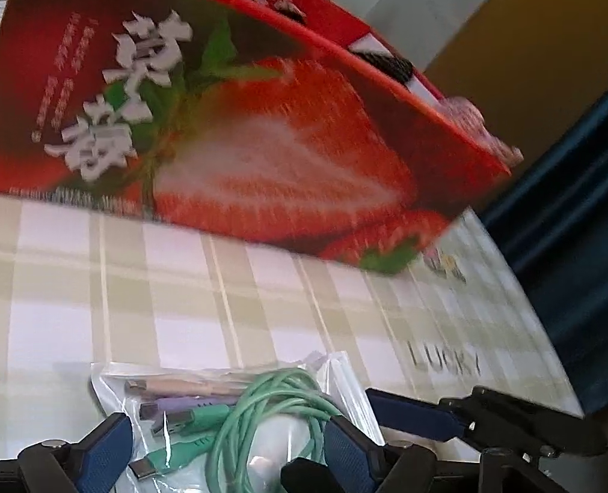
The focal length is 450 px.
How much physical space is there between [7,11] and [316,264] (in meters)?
0.237

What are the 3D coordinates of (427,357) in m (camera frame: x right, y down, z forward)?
(0.092, 0.078, 0.315)

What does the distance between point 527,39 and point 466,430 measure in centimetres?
76.5

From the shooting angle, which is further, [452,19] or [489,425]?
[452,19]

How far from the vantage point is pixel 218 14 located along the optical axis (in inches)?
6.27

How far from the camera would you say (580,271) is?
0.749m

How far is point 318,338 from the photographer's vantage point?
255 mm

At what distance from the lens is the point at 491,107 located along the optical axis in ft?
2.600

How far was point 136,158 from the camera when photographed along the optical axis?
0.651 ft

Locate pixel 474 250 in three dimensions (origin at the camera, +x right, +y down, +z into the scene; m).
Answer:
(0.218, -0.001, 0.545)

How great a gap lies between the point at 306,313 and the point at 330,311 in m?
0.021

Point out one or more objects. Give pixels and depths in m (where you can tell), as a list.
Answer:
- red strawberry-printed box (236, 133): 0.207 m
- clear plastic bag (187, 487)

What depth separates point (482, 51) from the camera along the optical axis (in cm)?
72.3

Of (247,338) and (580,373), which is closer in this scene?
(247,338)

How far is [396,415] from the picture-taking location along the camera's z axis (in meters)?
0.221

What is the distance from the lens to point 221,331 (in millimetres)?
215

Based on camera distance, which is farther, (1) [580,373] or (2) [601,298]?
(2) [601,298]

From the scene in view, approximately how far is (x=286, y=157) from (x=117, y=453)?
164 millimetres
